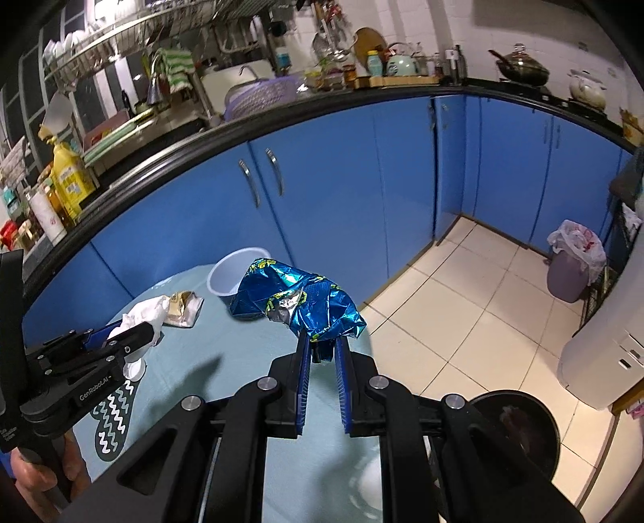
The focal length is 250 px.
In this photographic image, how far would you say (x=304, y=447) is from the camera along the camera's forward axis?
17.2 centimetres

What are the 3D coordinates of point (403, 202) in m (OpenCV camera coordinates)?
(0.303, -0.265, 0.858)

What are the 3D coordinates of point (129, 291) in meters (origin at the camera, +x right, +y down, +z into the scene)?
(-0.402, 0.038, 0.401)

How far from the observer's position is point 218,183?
438 millimetres

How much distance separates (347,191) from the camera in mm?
665

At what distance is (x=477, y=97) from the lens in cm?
76.6

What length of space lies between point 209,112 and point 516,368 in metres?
1.43

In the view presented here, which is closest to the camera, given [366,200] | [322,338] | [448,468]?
[448,468]

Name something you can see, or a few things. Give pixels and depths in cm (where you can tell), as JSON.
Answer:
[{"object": "black round trash bin", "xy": [519, 431]}, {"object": "crumpled blue foil wrapper", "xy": [294, 298], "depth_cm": 12.5}, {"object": "bagged purple bin", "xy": [572, 262]}]

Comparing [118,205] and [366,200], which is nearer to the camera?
[118,205]

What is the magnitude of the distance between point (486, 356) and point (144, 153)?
1457 mm

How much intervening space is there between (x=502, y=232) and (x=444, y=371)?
0.93 m

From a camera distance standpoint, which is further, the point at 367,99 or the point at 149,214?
the point at 367,99

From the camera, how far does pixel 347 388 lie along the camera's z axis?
0.07 metres

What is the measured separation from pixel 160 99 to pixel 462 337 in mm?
1269

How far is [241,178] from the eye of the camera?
46.3cm

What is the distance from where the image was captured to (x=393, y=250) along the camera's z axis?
96.4 centimetres

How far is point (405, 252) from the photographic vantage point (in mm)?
1036
